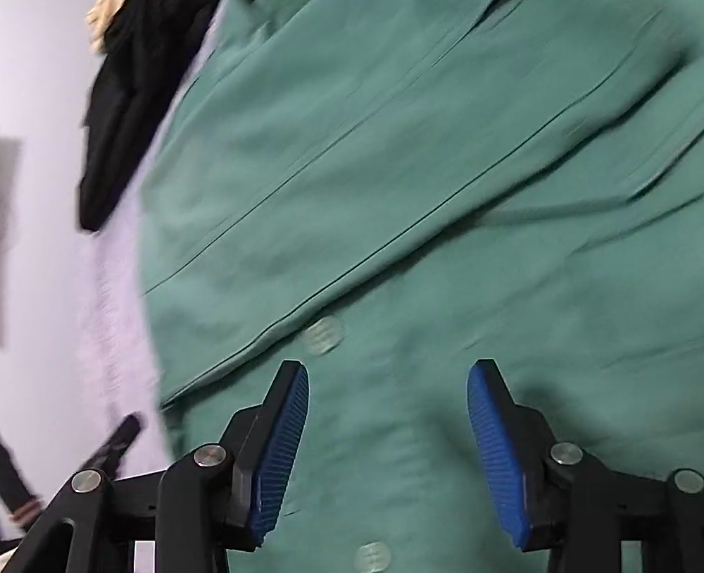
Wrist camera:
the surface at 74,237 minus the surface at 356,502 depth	44.7 inches
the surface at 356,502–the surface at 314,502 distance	1.3 inches
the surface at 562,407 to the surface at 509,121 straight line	4.0 inches
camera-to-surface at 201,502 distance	2.7 inches
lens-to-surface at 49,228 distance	49.9 inches
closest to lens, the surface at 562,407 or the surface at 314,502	the surface at 562,407
